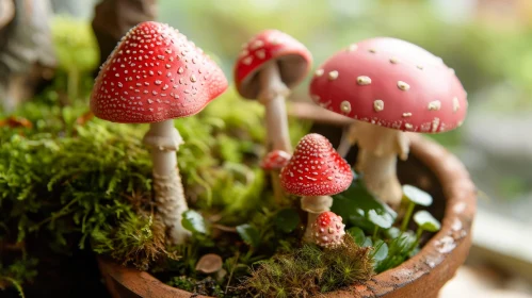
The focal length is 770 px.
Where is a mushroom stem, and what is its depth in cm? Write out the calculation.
Pixel: (275, 117)
Edge pixels: (271, 62), (281, 203)
Apparent size = √((281 − 271)² + (203 − 62)²) = 141 px
Actual size ≈ 8.0 cm
Depth = focal length × actual size ÷ apparent size = 770 × 8.0 ÷ 141 = 43.7 cm
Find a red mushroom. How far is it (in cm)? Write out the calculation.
Pixel: (157, 100)
Edge pixels: (148, 21), (174, 243)
Apparent size = √((174 − 148)² + (243 − 21)²) = 224 px
Actual size ≈ 10.1 cm
Depth = focal length × actual size ÷ apparent size = 770 × 10.1 ÷ 224 = 34.7 cm
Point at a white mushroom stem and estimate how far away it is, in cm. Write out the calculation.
Pixel: (167, 178)
Edge pixels: (160, 122), (177, 244)
Apparent size = √((177 − 160)² + (244 − 122)²) = 123 px
Actual size ≈ 6.2 cm
Depth = focal length × actual size ÷ apparent size = 770 × 6.2 ÷ 123 = 38.8 cm
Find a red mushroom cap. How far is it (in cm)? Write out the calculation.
Pixel: (391, 86)
Edge pixels: (316, 71), (466, 101)
Apparent size = √((466 − 316)² + (101 − 71)²) = 153 px
Actual size ≈ 7.4 cm
Depth = focal length × actual size ÷ apparent size = 770 × 7.4 ÷ 153 = 37.2 cm
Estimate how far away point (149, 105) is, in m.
0.340
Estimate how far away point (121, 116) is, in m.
0.342
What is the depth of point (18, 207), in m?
0.398
